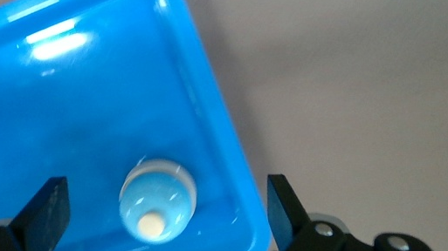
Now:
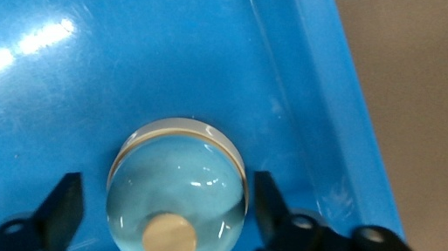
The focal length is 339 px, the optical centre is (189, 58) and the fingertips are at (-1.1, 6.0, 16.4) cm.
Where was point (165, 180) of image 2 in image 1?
[151, 195]
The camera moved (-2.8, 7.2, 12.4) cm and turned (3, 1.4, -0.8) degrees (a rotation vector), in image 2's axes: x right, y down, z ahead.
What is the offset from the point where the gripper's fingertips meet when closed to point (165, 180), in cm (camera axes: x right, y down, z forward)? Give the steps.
Match in image 1: (151, 195)
Lens distortion: small
With the camera's turn undone = (151, 195) rotated by (-3, -1.4, 0.8) degrees = (140, 216)
Disparity in y = 216 - 180 = 36 px
Pixels from centre = 216 - 58 = 158 px
Depth = (focal length * move down - pixels from centre * move ahead) / disparity = (339 * 7.2 - 158 * 12.4) / 36 = (2440.8 - 1959.2) / 36 = 481.6 / 36 = 13.4 cm
Right of the camera = (x - centre x) * depth / focal length = (165 - 189) * 13.4 / 339 = -0.9 cm
Down from the camera = (y - centre y) * depth / focal length = (180 - 58) * 13.4 / 339 = 4.8 cm
From the fingertips = (right, down, depth) - fingertips = (-0.9, 4.8, 13.4) - (-1.1, 6.0, 16.4) = (0.2, -1.2, -3.0) cm
Would the fingertips close on that exact spot? maybe
